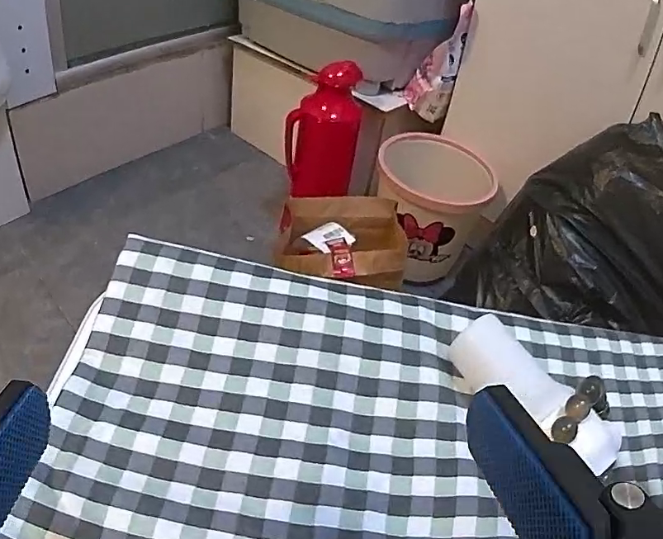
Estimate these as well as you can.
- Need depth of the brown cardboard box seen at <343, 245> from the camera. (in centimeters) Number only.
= 70.6
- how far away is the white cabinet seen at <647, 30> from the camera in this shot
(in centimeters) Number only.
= 62.6
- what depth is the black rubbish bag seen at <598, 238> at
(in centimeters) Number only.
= 71.3
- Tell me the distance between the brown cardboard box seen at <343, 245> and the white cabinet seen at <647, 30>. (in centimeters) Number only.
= 60.1
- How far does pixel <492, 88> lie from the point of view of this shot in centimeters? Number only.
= 88.6
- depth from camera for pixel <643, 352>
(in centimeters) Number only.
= 28.1
